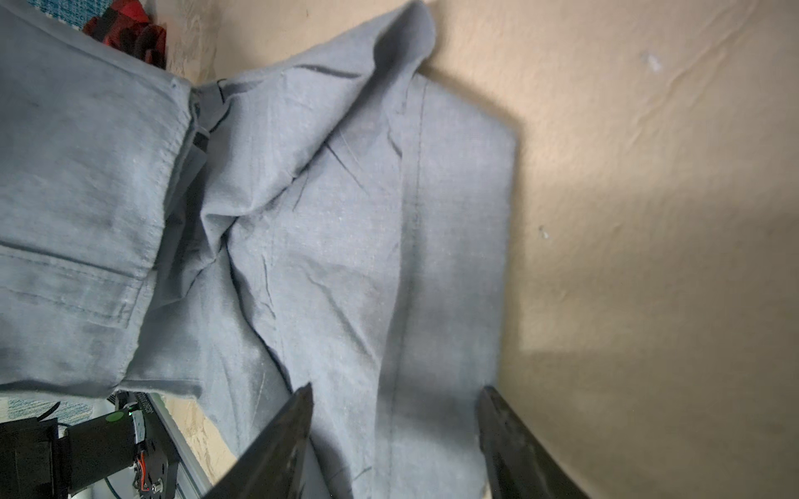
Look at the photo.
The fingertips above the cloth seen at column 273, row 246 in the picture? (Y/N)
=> N
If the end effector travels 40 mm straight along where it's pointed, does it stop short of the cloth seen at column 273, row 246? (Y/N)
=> Y
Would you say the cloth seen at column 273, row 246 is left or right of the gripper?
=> left
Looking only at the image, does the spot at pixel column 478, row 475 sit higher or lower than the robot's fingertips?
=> lower
